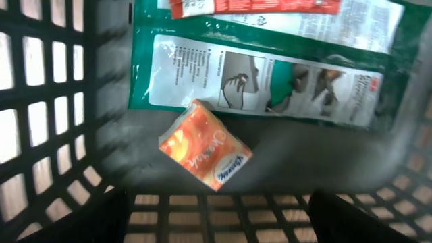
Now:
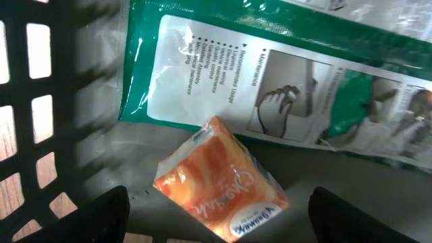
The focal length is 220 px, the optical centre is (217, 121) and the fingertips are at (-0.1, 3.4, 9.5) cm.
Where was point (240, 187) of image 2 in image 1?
[217, 141]
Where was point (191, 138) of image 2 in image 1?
[181, 115]
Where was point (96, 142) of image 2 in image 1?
[110, 128]
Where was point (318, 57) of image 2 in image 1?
[257, 54]
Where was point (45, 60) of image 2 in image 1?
[80, 68]
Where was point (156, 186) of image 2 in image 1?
[161, 148]
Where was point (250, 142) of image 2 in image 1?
[220, 115]
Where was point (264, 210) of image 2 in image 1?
[236, 159]
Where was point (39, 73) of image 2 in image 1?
[77, 77]
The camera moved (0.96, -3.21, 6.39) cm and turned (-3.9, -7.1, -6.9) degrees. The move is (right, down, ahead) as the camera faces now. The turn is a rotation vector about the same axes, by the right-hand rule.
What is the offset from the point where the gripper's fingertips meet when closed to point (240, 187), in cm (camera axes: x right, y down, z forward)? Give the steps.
Match in image 1: (217, 141)
Lens distortion: small
Without the rotation = (217, 141) rotated by (3.9, 7.1, 6.9) degrees = (243, 128)
Shift in y = 128 - 187 = -59 px
Pixels from centre = 128 - 121 = 7 px
Depth = (focal length * move down - pixels from centre * move ahead) / shift = (220 * (-3.21) - 7 * 6.39) / (-59) = (-706.2 - 44.73) / (-59) = -750.93 / (-59) = 12.7 cm
Right of the camera = (x - centre x) * depth / focal length = (240 - 217) * 12.7 / 220 = 1.3 cm
Down from the camera = (y - centre y) * depth / focal length = (187 - 121) * 12.7 / 220 = 3.8 cm
From the fingertips = (right, down, depth) - fingertips = (1.3, 3.8, 12.7) - (-0.1, 3.4, 9.5) = (1.4, 0.4, 3.2) cm
Between the fingers? no
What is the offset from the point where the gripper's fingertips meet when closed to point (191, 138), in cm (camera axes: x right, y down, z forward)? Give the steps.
Match in image 1: (181, 115)
Lens distortion: small
Without the rotation = (181, 115) rotated by (3.9, 7.1, 6.9) degrees = (210, 98)
Shift in y = 98 - 138 = -40 px
Pixels from centre = 98 - 121 = -23 px
Depth = (focal length * move down - pixels from centre * move ahead) / shift = (220 * (-3.21) - (-23) * 6.39) / (-40) = (-706.2 - (-146.97)) / (-40) = -559.23 / (-40) = 14.0 cm
Right of the camera = (x - centre x) * depth / focal length = (191 - 217) * 14.0 / 220 = -1.7 cm
Down from the camera = (y - centre y) * depth / focal length = (138 - 121) * 14.0 / 220 = 1.1 cm
From the fingertips = (right, down, depth) - fingertips = (-1.7, 1.1, 14.0) - (-0.1, 3.4, 9.5) = (-1.6, -2.3, 4.5) cm
Between the fingers? no
